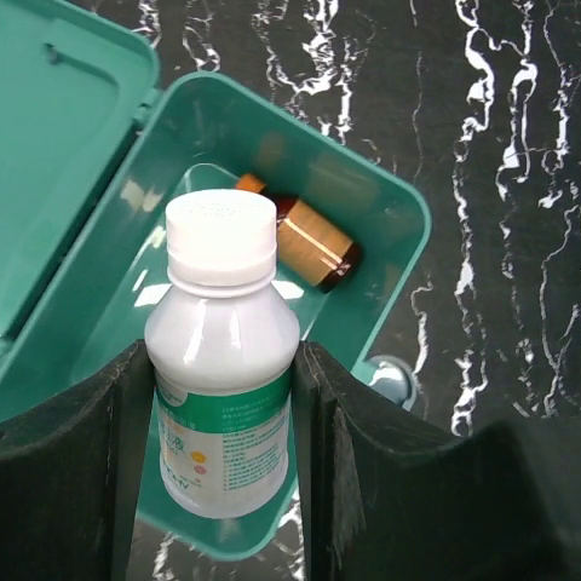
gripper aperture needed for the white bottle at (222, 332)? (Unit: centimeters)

3.9 centimeters

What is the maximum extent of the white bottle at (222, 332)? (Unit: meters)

0.097 meters

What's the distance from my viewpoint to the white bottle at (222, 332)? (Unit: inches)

4.7 inches

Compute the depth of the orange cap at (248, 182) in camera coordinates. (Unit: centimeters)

33.5 centimeters

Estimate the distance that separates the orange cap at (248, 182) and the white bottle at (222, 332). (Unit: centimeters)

23.2 centimeters

